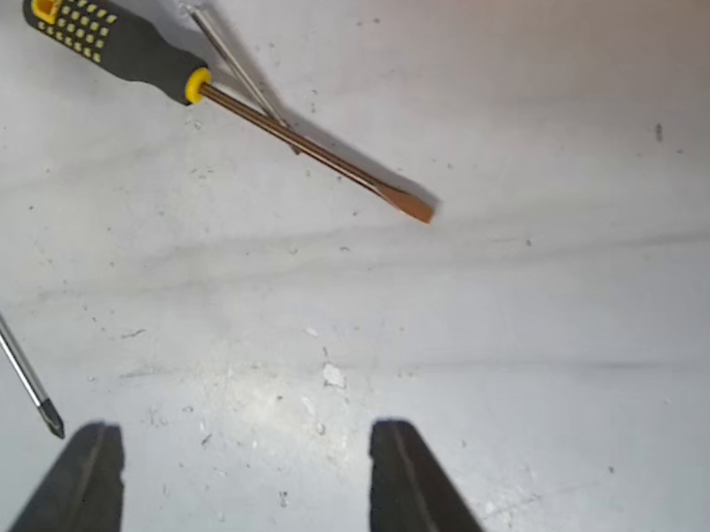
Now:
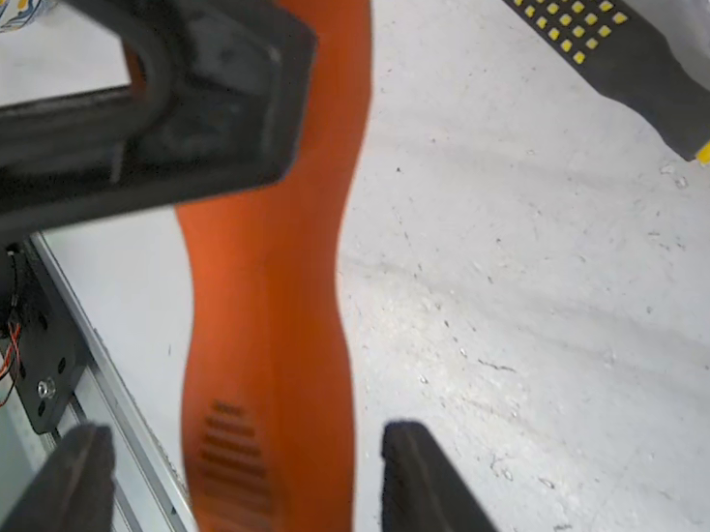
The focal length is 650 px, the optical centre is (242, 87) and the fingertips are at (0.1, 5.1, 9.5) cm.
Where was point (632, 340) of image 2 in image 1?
[204, 259]
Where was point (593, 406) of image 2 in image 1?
[197, 326]
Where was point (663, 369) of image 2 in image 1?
[226, 270]
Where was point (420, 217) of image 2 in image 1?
[55, 239]
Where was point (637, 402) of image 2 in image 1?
[220, 305]
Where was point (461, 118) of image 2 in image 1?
[62, 143]
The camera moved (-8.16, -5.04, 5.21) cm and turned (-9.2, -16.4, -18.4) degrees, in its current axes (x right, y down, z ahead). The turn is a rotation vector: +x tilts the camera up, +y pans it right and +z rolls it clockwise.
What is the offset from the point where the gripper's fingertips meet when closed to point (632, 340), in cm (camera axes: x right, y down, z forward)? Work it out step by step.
Same point in image 1: (204, 259)
Lens distortion: small
Corrected for the turn = (204, 259) rotated by (9.2, 16.4, 18.4) degrees = (352, 163)
Parallax in x = 352 - 632 = -280 px
Pixels from centre = 352 - 242 = 110 px
Depth = (focal length × move right - pixels from centre × move ahead) / parallax = (650 × (-8.16) - 110 × 5.21) / (-280) = (-5304 - 573.1) / (-280) = -5877.1 / (-280) = 21.0 cm
Right of the camera ≈ 12.6 cm
Down from the camera ≈ 7.7 cm
From the fingertips = (right, down, depth) - fingertips = (12.6, 7.7, 21.0) - (0.1, 5.1, 9.5) = (12.5, 2.6, 11.5) cm
Would closing now pinch that exact spot? no
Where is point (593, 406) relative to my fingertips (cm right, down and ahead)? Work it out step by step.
Same point in image 1: (197, 326)
Lens distortion: small
Corrected for the turn = (197, 326) rotated by (9.2, 16.4, 18.4) degrees = (325, 219)
Parallax in x = 325 - 593 = -268 px
Pixels from centre = 325 - 242 = 83 px
Depth = (focal length × move right - pixels from centre × move ahead) / parallax = (650 × (-8.16) - 83 × 5.21) / (-268) = (-5304 - 432.43) / (-268) = -5736.43 / (-268) = 21.4 cm
Right of the camera ≈ 11.6 cm
Down from the camera ≈ 9.8 cm
From the fingertips = (right, down, depth) - fingertips = (11.6, 9.8, 21.4) - (0.1, 5.1, 9.5) = (11.5, 4.7, 11.9) cm
Would closing now pinch that exact spot? no
